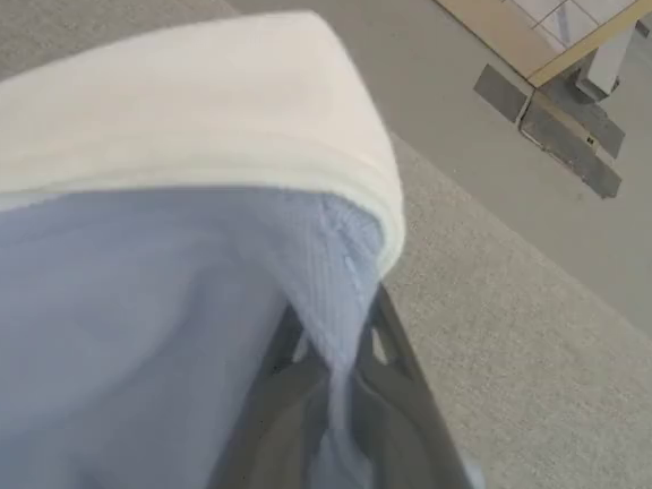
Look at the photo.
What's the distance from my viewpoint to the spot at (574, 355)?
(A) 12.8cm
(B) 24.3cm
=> B
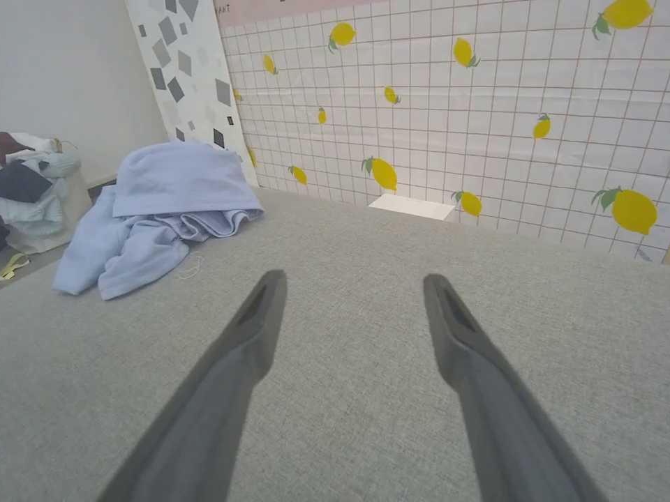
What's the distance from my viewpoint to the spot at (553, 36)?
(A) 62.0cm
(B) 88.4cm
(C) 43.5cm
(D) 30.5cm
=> A
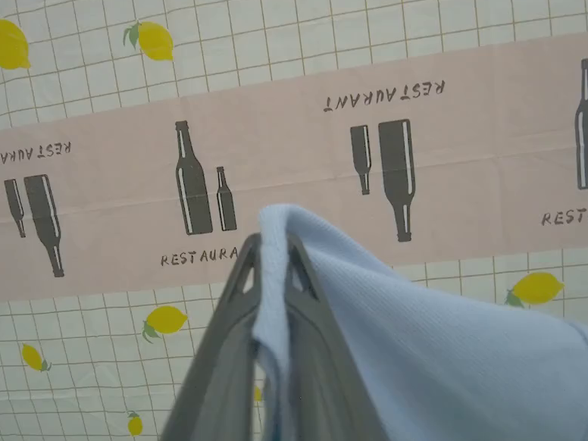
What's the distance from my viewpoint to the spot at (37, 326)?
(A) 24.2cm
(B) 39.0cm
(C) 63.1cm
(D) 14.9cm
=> C
